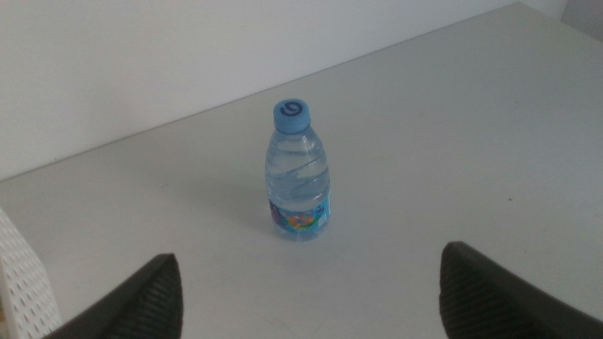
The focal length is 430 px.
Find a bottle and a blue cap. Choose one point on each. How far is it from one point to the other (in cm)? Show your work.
Bottle: at (298, 185), depth ≈ 39.6 cm
Blue cap: at (292, 111), depth ≈ 35.8 cm
Gap in the image plane ≈ 6.3 cm
Depth gap = 39.6 − 35.8 = 3.8 cm
Distance = √(gap in the image plane² + depth gap²) = √(6.3² + 3.8²) = 7.4 cm
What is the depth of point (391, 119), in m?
0.601
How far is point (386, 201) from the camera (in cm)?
49.7
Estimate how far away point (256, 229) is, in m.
0.482
